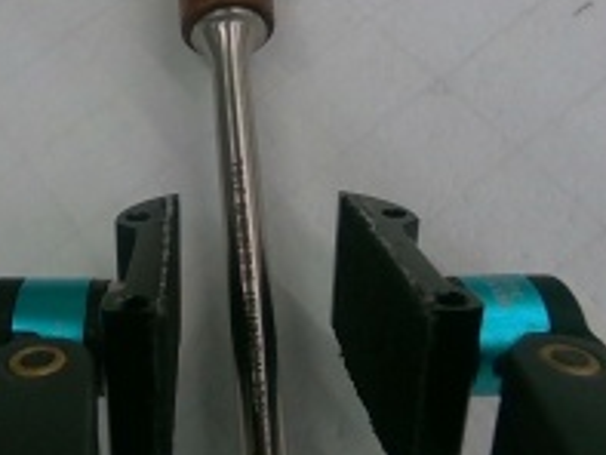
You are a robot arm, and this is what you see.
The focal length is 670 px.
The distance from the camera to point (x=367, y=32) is 0.14 m.
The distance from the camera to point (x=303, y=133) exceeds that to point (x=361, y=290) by 0.04 m.
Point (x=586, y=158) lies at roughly 0.13 m from the camera.
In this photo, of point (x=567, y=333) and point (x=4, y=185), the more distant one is point (x=4, y=185).
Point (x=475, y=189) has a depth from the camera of 0.12 m.
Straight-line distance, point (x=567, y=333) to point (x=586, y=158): 0.06 m.
